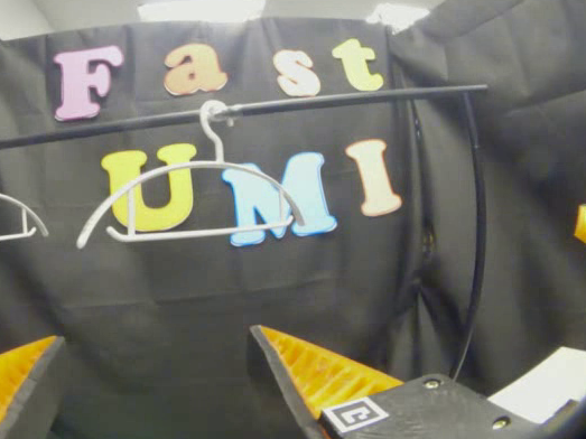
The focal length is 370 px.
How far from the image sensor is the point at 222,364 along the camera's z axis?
107.8 centimetres

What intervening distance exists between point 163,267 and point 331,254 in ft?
1.832

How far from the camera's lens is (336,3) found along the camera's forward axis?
272.7 cm

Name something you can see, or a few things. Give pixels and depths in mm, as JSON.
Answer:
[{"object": "black rail", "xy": [230, 112], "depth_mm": 501}]

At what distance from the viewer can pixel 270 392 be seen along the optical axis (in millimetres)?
132

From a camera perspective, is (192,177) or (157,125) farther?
(192,177)

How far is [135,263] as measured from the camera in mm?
1048

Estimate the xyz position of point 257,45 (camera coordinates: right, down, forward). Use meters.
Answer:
(-0.101, -0.799, 1.312)

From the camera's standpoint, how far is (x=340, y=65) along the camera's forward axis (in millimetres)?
1349

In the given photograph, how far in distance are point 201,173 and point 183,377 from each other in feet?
2.607

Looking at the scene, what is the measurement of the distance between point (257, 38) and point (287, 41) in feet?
0.427

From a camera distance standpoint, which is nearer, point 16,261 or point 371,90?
point 16,261

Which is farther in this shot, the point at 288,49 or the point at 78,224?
the point at 288,49

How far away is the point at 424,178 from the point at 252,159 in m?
0.665

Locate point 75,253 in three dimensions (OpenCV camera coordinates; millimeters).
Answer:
(-673, 148, 986)

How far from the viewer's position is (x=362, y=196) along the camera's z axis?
51.25 inches

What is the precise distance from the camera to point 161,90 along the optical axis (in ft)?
3.948

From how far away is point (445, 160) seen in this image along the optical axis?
4.101 ft
